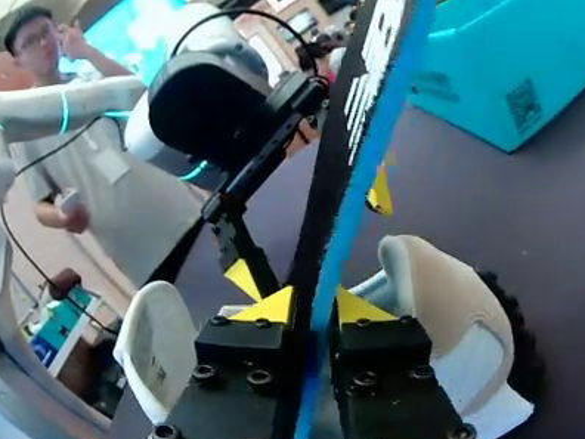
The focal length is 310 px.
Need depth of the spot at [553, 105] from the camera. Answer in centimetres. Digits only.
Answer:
22.8
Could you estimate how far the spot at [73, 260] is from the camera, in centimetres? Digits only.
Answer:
245.5
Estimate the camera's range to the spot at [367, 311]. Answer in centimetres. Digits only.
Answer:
9.4
